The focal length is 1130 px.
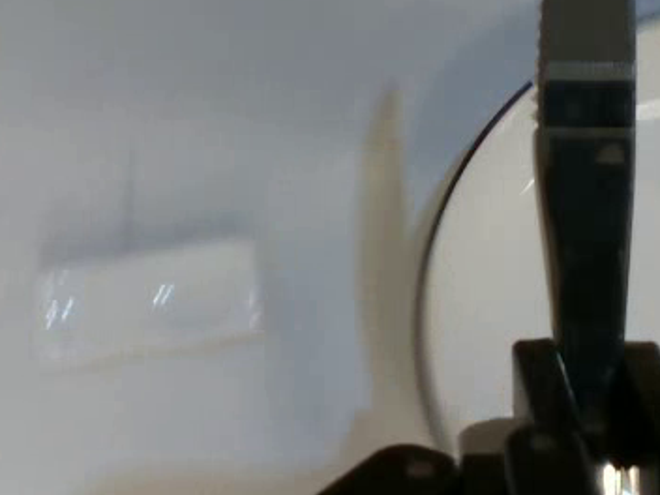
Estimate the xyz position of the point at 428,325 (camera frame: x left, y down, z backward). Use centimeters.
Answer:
(-3.1, 2.4, -35.4)

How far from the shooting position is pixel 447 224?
1.134 feet

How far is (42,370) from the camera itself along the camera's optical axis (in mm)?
386

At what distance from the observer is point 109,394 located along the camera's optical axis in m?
0.382

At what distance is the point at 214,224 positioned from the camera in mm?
382

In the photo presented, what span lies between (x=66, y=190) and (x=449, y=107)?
0.133 metres

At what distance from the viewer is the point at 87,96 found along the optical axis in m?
0.394

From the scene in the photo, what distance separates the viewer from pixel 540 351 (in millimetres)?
173

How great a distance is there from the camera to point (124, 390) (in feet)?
1.251

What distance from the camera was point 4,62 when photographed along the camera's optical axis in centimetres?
39.9

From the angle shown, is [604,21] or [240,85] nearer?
[604,21]

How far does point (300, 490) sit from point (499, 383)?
0.073m

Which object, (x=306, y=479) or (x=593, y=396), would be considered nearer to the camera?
(x=593, y=396)

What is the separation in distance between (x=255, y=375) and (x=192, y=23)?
12.3 centimetres

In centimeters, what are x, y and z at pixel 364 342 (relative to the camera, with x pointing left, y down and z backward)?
(-1.1, 3.1, -37.1)

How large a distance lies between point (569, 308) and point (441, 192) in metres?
0.209

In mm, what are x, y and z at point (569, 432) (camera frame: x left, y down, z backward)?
(-30, 23, -141)

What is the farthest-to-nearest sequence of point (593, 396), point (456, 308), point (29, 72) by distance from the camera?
point (29, 72)
point (456, 308)
point (593, 396)

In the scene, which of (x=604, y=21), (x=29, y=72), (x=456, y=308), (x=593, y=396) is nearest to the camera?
(x=604, y=21)

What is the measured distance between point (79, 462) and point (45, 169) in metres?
0.099

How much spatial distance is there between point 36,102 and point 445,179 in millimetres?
144

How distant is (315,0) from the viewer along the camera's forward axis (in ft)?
1.263

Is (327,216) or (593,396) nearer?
(593,396)
